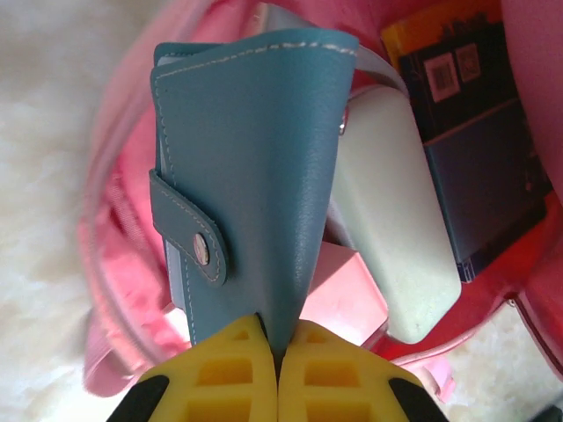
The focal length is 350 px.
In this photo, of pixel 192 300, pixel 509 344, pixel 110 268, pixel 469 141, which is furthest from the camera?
pixel 509 344

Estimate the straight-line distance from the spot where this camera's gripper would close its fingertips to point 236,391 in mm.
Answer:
36

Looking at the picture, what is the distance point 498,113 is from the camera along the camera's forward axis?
283 mm

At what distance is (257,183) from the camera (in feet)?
0.232

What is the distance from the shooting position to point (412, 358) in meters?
0.238

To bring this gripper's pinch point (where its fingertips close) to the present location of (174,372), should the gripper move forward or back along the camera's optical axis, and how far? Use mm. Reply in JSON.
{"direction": "back", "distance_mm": 29}

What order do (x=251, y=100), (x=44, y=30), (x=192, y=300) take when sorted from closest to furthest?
1. (x=251, y=100)
2. (x=192, y=300)
3. (x=44, y=30)

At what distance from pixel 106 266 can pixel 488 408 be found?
47.1cm

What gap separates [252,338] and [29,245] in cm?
17.3

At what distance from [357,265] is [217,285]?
0.395ft

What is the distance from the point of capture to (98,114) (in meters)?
0.201

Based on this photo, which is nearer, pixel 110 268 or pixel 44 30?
pixel 110 268

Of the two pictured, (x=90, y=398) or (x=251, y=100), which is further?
(x=90, y=398)

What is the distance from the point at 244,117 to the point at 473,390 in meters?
0.464

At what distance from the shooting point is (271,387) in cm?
6.1

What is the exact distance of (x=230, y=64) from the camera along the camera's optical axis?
0.227 feet

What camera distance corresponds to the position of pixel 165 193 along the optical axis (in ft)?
0.384

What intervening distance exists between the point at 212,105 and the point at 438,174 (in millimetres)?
218

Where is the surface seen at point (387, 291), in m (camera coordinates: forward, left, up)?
(0.224, -0.073, -0.050)

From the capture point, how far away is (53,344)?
0.199 meters

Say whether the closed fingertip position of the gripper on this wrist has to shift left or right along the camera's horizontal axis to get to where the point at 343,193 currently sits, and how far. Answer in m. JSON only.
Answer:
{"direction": "right", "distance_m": 0.040}

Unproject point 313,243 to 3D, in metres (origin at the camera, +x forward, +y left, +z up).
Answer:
(0.071, -0.008, -0.006)

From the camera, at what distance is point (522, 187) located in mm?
300

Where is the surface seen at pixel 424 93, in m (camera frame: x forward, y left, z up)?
(0.266, -0.115, 0.093)

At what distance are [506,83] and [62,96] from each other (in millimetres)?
348

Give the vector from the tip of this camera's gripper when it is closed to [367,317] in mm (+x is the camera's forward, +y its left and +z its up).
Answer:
(110, -53, -27)
